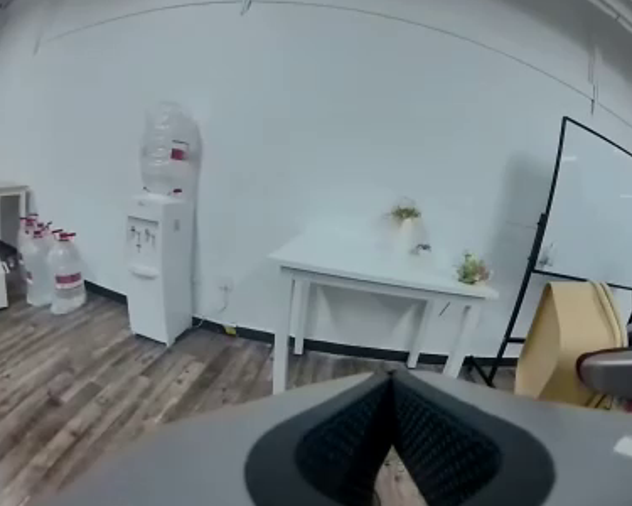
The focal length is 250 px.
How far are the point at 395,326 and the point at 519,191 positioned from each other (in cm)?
123.3

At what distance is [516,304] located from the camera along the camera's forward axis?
1126 mm

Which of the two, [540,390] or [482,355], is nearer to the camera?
[540,390]

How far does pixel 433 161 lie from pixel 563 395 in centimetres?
145.8

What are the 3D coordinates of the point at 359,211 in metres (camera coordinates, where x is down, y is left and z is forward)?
(-0.240, -0.246, 1.447)

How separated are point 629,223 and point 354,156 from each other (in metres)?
1.97

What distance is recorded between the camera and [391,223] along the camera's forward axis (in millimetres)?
1430

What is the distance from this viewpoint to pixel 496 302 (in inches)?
56.51

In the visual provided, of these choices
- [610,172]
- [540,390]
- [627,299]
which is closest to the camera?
[540,390]

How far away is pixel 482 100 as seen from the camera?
1185mm

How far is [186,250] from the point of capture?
1606mm

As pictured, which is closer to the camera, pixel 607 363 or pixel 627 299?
pixel 607 363

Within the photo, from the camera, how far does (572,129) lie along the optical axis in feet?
2.82

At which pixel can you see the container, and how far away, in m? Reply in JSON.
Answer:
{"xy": [572, 341], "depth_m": 0.109}

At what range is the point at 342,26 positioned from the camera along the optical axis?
1.25 m

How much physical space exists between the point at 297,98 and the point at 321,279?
108.5 centimetres

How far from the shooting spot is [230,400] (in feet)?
3.91

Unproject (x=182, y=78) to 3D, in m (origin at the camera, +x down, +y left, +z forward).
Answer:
(-1.096, 0.929, 1.463)
